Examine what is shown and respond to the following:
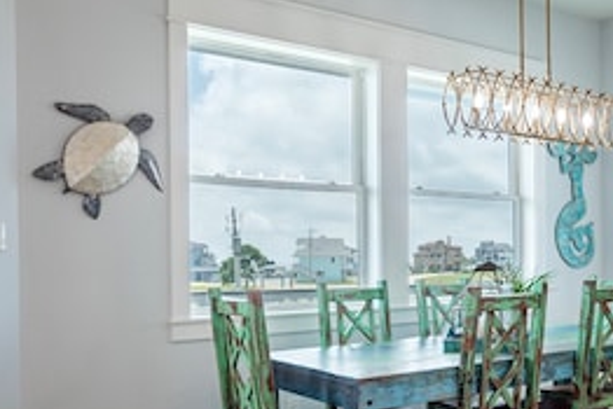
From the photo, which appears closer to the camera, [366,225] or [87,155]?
[87,155]

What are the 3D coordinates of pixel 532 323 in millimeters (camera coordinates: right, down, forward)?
(898, 476, 2645)

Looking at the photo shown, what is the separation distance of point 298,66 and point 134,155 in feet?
3.79

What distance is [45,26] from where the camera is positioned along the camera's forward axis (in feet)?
10.3

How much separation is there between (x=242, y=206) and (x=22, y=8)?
1337 mm

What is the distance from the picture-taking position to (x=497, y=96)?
326 cm

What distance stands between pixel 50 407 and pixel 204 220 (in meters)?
1.15

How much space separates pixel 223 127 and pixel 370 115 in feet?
2.99

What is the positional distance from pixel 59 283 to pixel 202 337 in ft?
2.32

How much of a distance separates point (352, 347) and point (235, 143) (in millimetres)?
1270

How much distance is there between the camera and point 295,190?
386 centimetres

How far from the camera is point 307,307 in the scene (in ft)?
12.1

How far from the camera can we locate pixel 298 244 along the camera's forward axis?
3.84m

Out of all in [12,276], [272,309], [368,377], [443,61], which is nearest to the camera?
[368,377]

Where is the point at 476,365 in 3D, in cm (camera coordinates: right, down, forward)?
(65, 62, 255)

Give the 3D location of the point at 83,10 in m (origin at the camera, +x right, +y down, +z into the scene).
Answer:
(-0.98, -0.85, 3.24)

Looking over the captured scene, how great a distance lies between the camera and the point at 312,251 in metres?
3.87

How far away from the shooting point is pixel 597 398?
117 inches

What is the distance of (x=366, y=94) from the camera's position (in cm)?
412

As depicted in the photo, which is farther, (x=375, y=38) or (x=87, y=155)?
(x=375, y=38)

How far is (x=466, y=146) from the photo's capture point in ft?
14.9

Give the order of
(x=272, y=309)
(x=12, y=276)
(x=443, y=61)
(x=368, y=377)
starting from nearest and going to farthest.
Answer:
(x=368, y=377) < (x=12, y=276) < (x=272, y=309) < (x=443, y=61)

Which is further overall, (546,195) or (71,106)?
(546,195)
